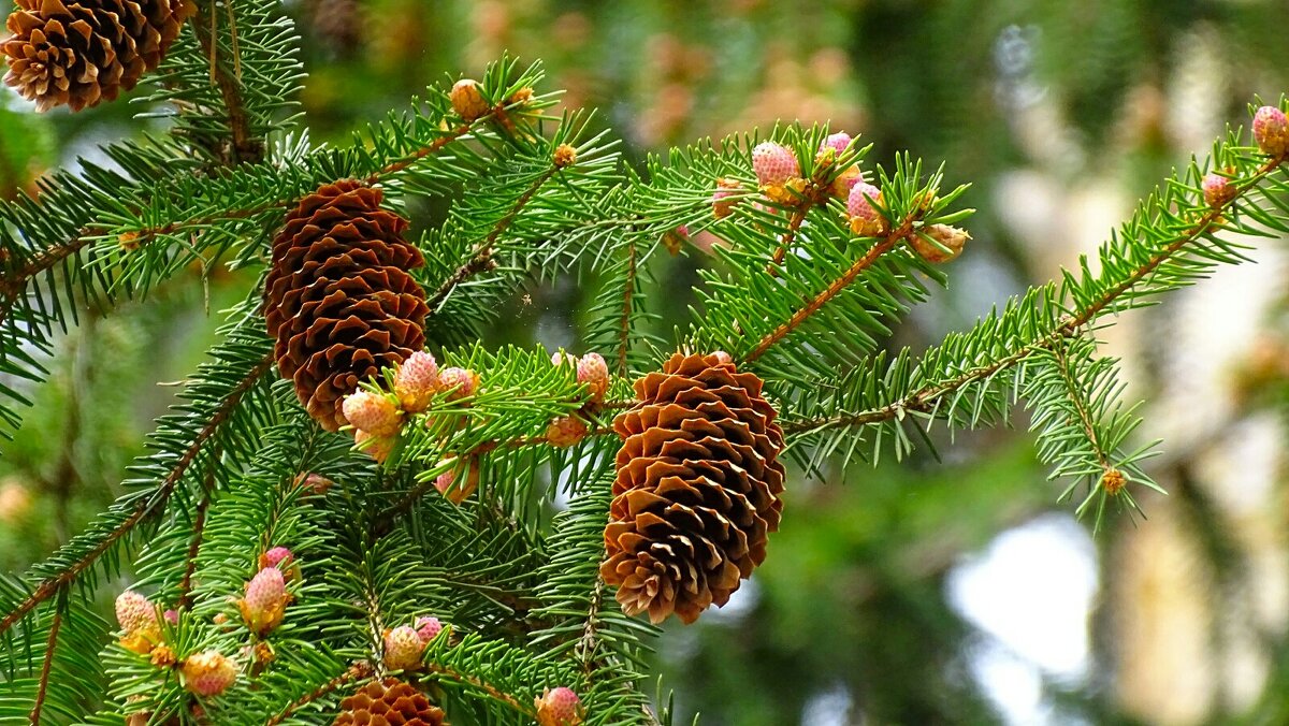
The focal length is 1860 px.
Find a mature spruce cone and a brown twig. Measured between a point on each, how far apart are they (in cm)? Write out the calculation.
Mature spruce cone: at (692, 488), depth ~ 47.7 cm
Brown twig: at (831, 289), depth ~ 51.6 cm
Offset in the image plane ~ 6.6 cm
Depth offset = 51.6 - 47.7 = 3.9 cm
Straight-line distance = sqrt(offset in the image plane**2 + depth offset**2) = sqrt(6.6**2 + 3.9**2) = 7.7 cm
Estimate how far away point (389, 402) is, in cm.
46.7
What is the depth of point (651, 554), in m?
0.472
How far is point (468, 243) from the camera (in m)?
0.583
